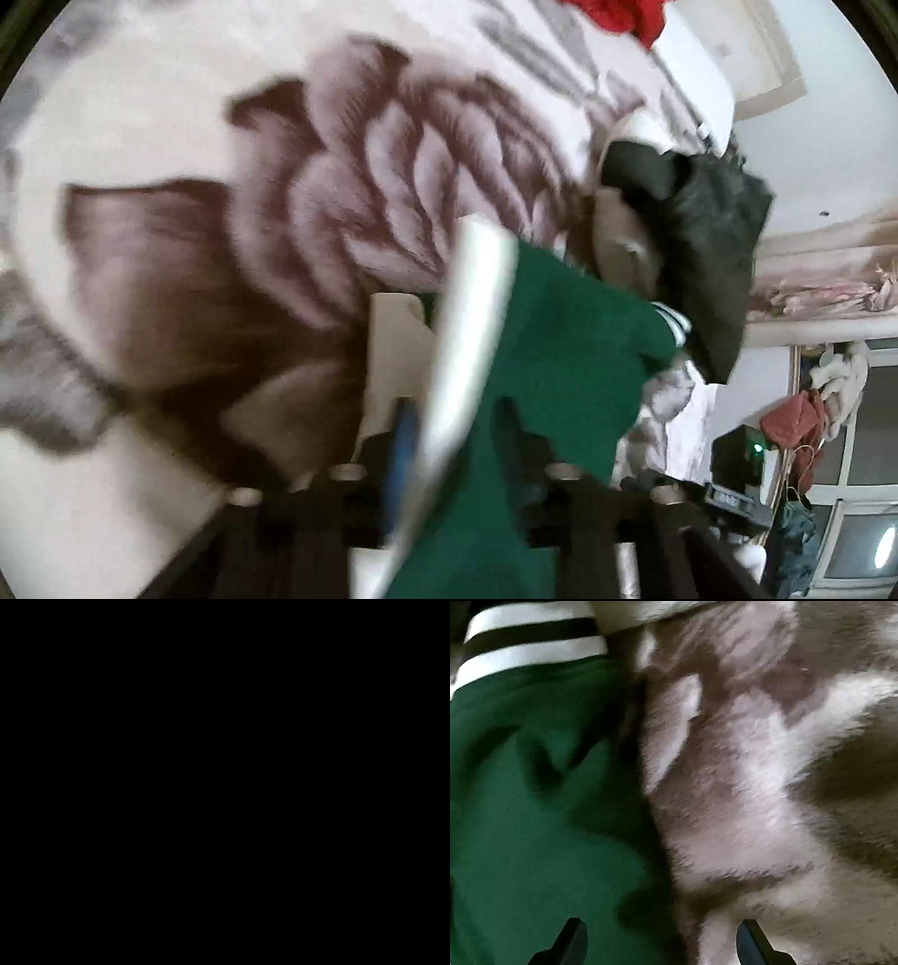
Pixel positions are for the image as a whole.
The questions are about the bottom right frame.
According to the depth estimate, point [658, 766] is 214 mm from the camera.
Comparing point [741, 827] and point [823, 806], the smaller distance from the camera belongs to point [823, 806].
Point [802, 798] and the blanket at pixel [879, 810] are 46 mm apart.
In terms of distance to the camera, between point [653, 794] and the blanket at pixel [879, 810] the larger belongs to point [653, 794].
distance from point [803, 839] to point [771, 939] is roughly 69 mm
